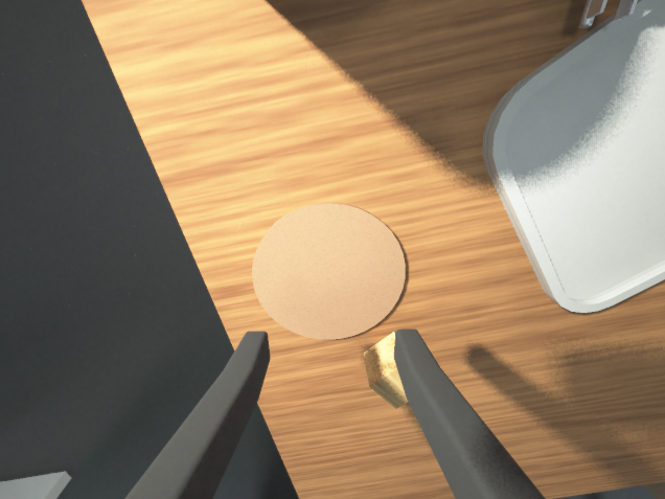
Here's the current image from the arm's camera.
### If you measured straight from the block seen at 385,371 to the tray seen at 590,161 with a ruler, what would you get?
about 0.177 meters

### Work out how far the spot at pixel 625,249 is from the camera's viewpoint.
about 0.177 meters

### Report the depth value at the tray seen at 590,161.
about 0.154 meters

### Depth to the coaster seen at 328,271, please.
about 0.175 meters

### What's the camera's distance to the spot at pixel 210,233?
about 0.166 meters

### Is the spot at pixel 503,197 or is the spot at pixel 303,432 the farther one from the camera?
the spot at pixel 303,432

